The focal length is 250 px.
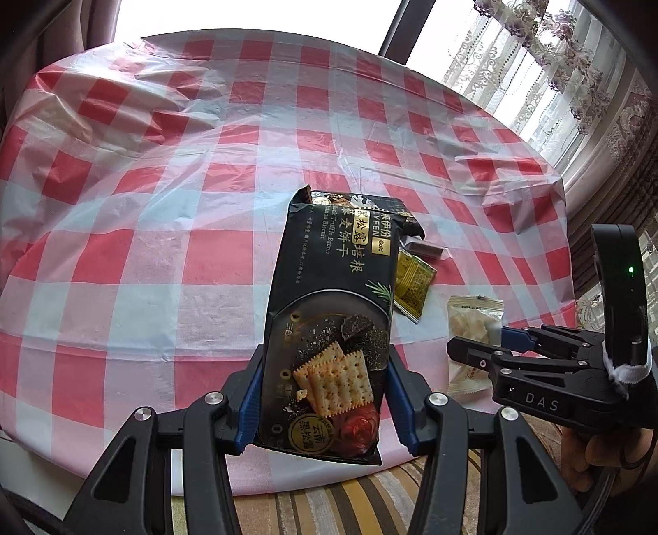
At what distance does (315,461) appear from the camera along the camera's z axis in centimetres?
12.9

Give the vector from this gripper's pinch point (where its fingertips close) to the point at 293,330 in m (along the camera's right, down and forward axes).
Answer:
(-0.013, -0.016, -0.029)

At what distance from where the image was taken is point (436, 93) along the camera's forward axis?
0.41 metres

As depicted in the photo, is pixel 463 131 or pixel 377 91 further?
pixel 463 131

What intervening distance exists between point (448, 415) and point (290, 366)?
0.06 meters

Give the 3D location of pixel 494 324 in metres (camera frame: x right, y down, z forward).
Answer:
(0.141, 0.033, 0.176)

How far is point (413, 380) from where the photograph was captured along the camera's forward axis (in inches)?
3.45

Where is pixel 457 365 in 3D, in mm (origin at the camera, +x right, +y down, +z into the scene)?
(103, 63, 172)

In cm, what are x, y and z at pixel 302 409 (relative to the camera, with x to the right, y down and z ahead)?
(-0.9, 5.0, 9.2)

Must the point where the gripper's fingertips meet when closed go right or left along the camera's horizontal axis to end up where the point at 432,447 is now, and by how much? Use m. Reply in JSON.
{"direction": "right", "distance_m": 0.032}

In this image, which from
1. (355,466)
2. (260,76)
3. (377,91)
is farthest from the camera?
(377,91)

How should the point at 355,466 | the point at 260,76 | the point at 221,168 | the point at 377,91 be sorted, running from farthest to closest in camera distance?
the point at 377,91 > the point at 260,76 > the point at 221,168 > the point at 355,466

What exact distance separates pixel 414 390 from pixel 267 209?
205 mm

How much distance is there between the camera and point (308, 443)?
0.09 meters

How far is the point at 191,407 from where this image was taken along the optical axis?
2.67 inches

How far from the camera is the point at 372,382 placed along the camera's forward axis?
3.77 inches

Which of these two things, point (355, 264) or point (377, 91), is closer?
point (355, 264)

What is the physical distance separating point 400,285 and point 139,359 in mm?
210

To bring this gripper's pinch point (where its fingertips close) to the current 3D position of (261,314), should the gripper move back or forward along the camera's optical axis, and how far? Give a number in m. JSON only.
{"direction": "forward", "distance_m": 0.045}

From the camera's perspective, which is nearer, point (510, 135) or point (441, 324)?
point (441, 324)

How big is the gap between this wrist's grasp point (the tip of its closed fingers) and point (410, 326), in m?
0.10

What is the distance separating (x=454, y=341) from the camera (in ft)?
0.57

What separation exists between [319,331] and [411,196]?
28.9 cm

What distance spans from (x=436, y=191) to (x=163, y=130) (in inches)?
16.50

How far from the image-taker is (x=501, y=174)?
0.37 m

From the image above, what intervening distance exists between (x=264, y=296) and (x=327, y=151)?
0.814ft

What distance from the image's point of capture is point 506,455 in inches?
1.75
